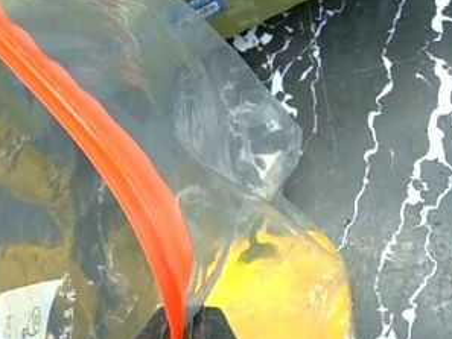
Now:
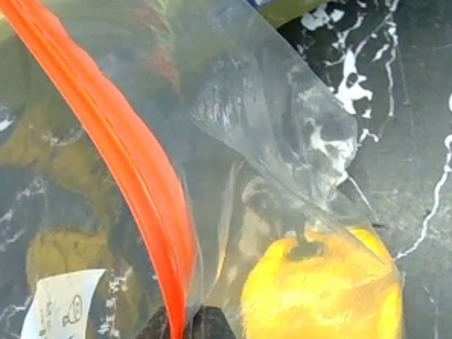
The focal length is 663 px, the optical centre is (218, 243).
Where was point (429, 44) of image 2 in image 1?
[350, 67]
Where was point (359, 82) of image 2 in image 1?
[286, 100]
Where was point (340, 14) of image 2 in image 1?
[269, 37]
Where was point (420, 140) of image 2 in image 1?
[341, 154]
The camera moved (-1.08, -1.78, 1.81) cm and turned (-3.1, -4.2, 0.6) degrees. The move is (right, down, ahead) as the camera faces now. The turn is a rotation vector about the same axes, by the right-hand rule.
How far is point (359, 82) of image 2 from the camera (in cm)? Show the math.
Same point in image 1: (286, 100)
Lens distortion: small
Without the rotation = (286, 100) rotated by (3.1, 4.2, -0.6) degrees = (335, 59)
Parallax in x = 335 - 359 = -24 px
Pixels from centre = 335 - 218 = 117 px
Depth = (focal length · move right - pixels from centre · move ahead) / parallax = (663 · (-1.08) - 117 · 1.81) / (-24) = (-716.04 - 211.77) / (-24) = -927.81 / (-24) = 38.7 cm
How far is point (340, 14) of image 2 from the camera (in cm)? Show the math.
Same point in image 1: (269, 37)
Lens distortion: small
Without the rotation = (269, 37) rotated by (3.1, 4.2, -0.6) degrees = (317, -6)
Parallax in x = 317 - 340 = -23 px
Pixels from centre = 317 - 218 = 99 px
Depth = (focal length · move right - pixels from centre · move ahead) / parallax = (663 · (-1.08) - 99 · 1.81) / (-23) = (-716.04 - 179.19) / (-23) = -895.23 / (-23) = 38.9 cm
